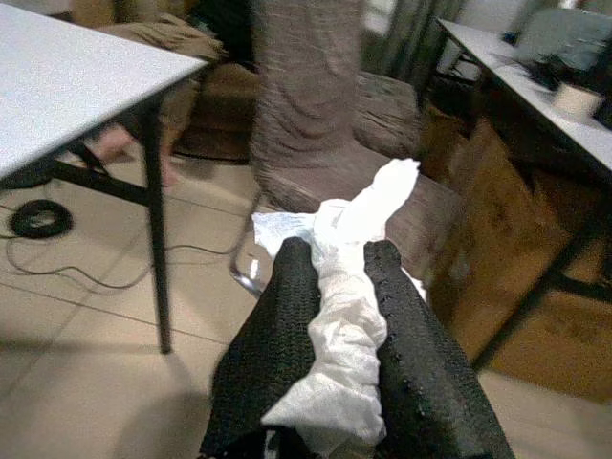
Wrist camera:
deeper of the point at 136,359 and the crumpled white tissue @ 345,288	The point at 136,359.
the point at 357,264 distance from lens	7.5 cm.
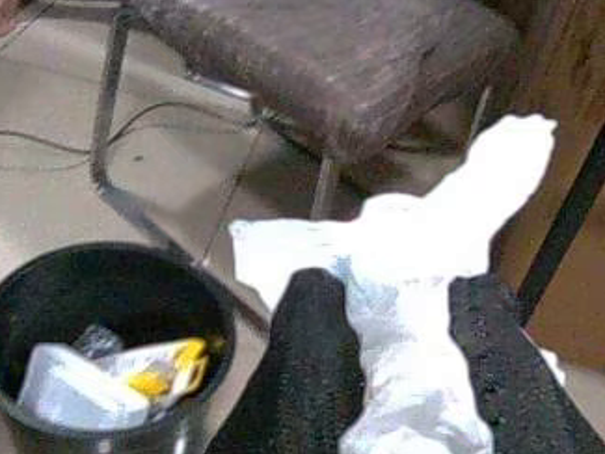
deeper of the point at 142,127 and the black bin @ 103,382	The point at 142,127.
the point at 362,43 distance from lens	88.9 cm.
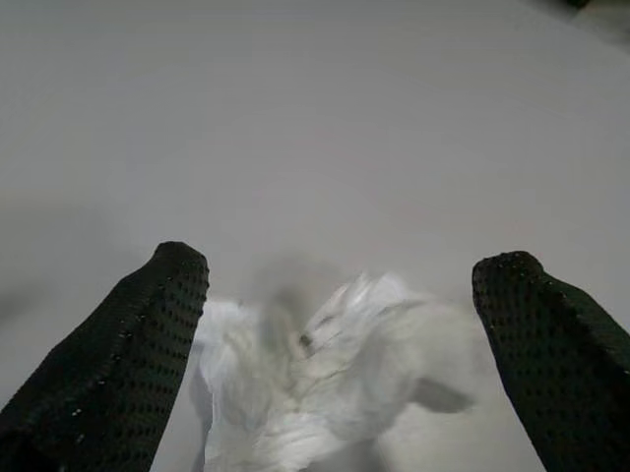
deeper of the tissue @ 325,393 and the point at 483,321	The tissue @ 325,393.
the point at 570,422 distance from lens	6.8 cm.
